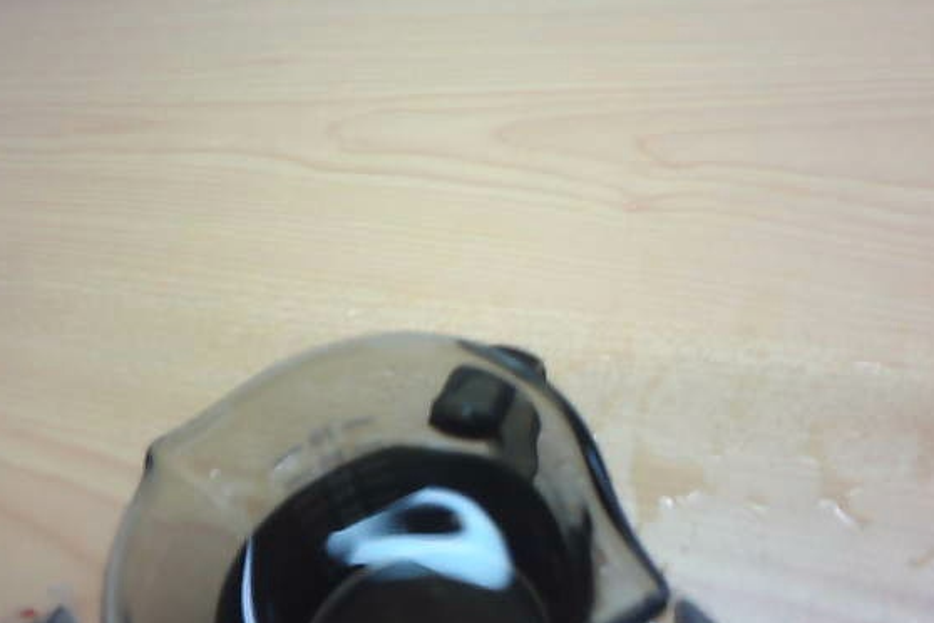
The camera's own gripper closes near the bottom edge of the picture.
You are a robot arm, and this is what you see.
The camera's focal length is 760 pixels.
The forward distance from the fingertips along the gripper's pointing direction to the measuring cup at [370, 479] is 26 millimetres.
